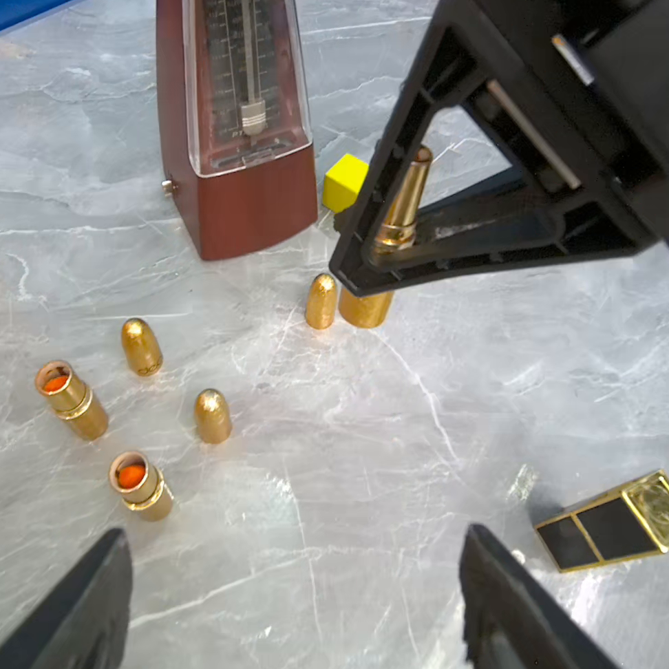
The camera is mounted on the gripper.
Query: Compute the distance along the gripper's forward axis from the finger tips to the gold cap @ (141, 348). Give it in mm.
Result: Approximately 153 millimetres
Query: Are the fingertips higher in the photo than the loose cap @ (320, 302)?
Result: No
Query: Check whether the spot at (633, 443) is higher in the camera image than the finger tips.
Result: Yes
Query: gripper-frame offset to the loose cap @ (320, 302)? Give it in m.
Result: 0.013 metres right; 0.047 metres down; 0.185 metres forward
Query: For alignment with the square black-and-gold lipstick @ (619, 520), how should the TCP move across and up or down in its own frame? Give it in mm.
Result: 131 millimetres right; 77 millimetres down
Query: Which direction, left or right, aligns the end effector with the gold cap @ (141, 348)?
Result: Left
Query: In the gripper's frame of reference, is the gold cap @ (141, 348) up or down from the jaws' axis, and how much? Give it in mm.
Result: 56 millimetres down
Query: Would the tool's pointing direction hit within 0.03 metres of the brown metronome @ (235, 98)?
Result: No
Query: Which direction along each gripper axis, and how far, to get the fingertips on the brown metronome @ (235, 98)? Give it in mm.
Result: 36 millimetres left; 59 millimetres up; 216 millimetres forward
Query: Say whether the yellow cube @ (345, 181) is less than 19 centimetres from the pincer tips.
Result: No
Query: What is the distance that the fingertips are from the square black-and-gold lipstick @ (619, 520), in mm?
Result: Approximately 166 millimetres
